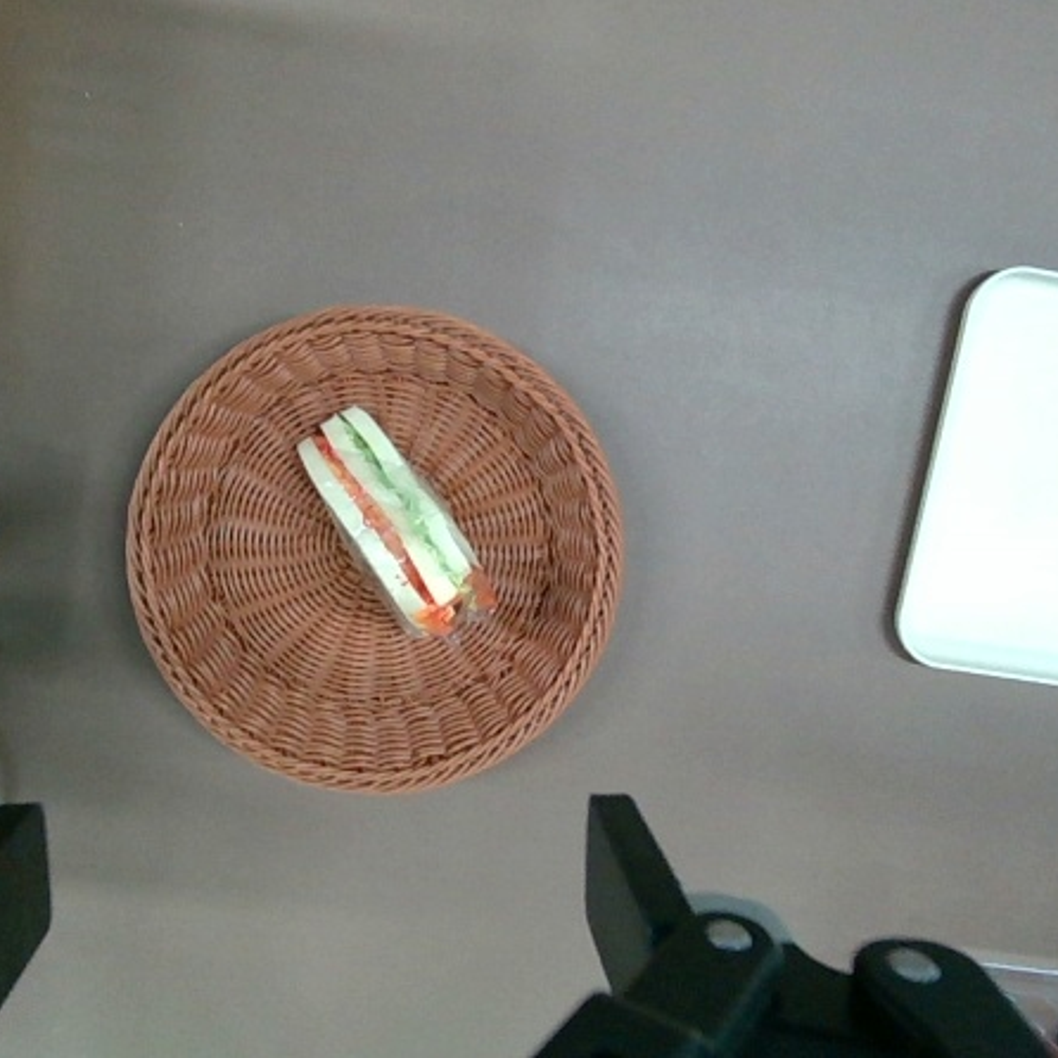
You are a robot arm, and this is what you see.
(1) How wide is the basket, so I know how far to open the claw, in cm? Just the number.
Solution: 29.0
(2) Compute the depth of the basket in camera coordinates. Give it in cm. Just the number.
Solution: 56.5
